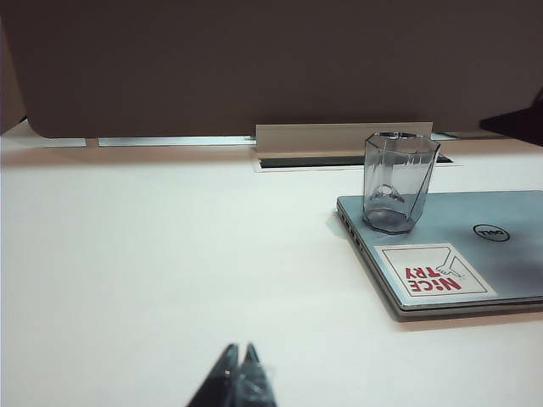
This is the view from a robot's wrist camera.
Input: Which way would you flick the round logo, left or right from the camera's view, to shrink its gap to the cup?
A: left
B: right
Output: A
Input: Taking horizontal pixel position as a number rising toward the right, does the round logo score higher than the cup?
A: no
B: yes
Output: B
